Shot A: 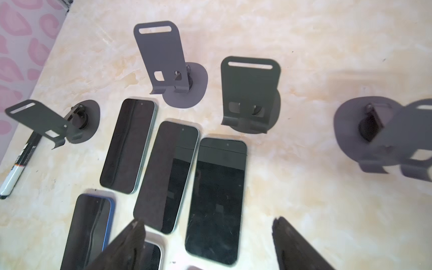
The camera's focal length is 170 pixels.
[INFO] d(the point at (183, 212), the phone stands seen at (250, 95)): 17.7 centimeters.
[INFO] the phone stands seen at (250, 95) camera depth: 18.2 centimeters.
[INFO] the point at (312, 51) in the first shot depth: 25.9 centimeters.
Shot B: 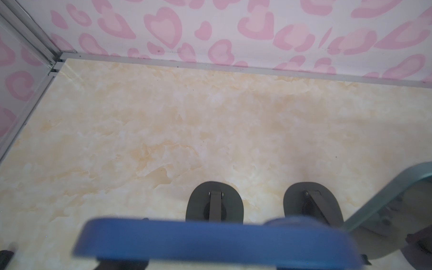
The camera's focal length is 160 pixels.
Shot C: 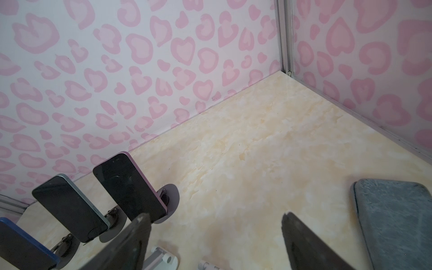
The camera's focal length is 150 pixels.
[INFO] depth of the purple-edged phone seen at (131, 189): 28.3 centimeters.
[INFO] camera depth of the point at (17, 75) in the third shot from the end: 40.3 centimeters.
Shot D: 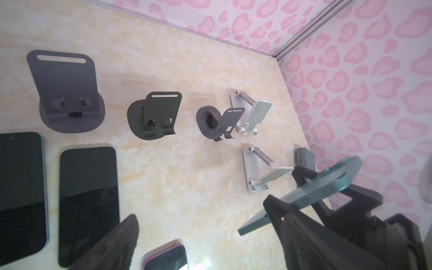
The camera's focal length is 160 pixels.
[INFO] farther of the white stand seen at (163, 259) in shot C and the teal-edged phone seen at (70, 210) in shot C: The teal-edged phone.
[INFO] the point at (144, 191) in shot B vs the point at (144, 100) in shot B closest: The point at (144, 191) in shot B.
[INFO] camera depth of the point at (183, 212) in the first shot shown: 24.0 centimeters.
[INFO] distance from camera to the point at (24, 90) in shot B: 34.3 centimeters.
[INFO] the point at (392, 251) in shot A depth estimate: 18.9 centimeters.
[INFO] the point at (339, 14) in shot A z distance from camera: 26.5 centimeters.
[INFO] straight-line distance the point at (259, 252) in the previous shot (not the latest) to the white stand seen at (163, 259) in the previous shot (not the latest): 16.1 centimeters.
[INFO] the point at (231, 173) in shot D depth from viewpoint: 39.4 centimeters.
